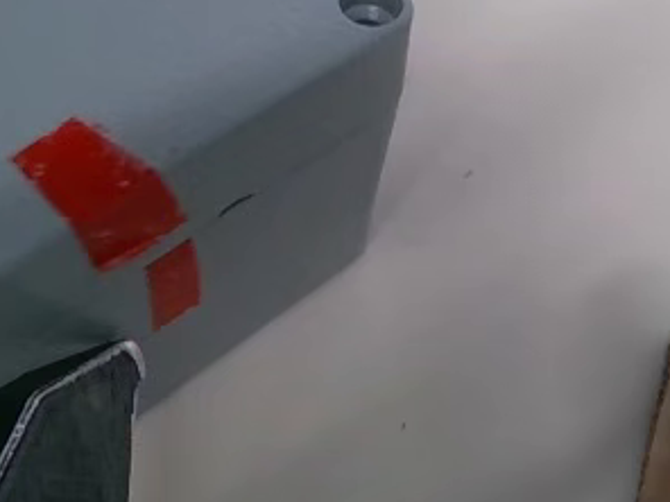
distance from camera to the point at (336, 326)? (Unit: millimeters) ~141 mm
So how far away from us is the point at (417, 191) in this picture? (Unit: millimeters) ~152 mm
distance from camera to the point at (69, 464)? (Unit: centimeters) ~8.2 cm
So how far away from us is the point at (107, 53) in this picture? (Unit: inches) ~3.6 in
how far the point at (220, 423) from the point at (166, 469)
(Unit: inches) ~0.4 in
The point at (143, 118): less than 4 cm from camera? No
